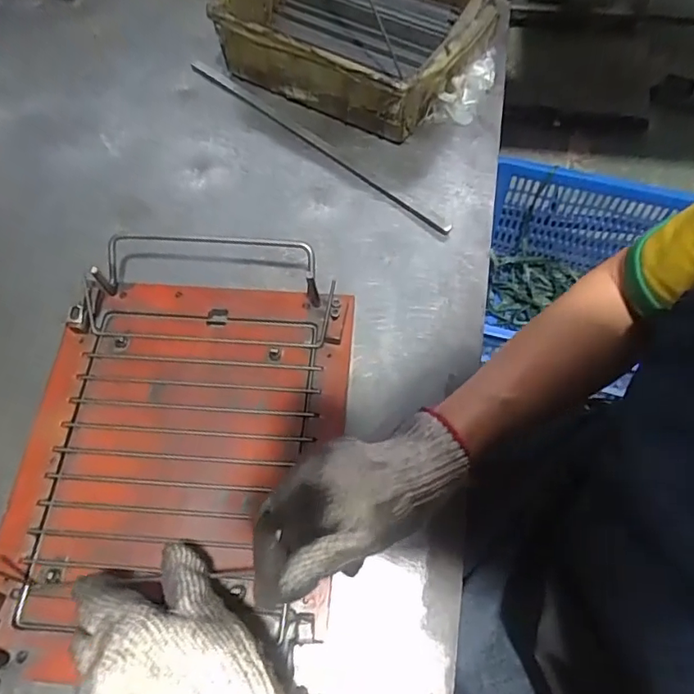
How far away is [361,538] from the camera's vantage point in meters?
0.310

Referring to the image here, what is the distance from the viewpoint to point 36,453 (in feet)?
1.408

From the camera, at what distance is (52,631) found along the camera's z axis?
374mm

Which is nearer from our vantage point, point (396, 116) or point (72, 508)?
point (72, 508)

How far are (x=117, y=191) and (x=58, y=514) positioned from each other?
0.311 metres

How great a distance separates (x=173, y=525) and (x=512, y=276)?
1.049 m

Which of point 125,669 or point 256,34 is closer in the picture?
point 125,669

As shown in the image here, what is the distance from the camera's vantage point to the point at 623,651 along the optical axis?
29.9 centimetres

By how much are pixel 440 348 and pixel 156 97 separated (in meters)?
0.438

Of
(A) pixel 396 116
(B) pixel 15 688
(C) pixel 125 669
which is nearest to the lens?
(C) pixel 125 669

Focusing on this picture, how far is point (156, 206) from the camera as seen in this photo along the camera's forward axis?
543mm

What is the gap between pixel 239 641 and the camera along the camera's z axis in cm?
28.7

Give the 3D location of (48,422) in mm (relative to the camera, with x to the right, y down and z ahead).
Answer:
(-237, 60, 438)

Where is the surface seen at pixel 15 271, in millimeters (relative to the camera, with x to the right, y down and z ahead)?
(-324, -74, 541)

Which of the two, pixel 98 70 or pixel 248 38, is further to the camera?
pixel 98 70

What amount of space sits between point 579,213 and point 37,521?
1.102 m

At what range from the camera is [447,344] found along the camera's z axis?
0.472m

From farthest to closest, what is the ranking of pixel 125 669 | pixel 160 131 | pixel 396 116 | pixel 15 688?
pixel 160 131
pixel 396 116
pixel 15 688
pixel 125 669

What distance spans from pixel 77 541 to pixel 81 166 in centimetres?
36.6

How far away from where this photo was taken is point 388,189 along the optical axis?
1.772 ft

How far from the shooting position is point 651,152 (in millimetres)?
1518

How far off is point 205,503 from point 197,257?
0.231 meters

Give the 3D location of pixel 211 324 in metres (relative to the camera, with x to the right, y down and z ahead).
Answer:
(-0.117, -0.019, 0.474)
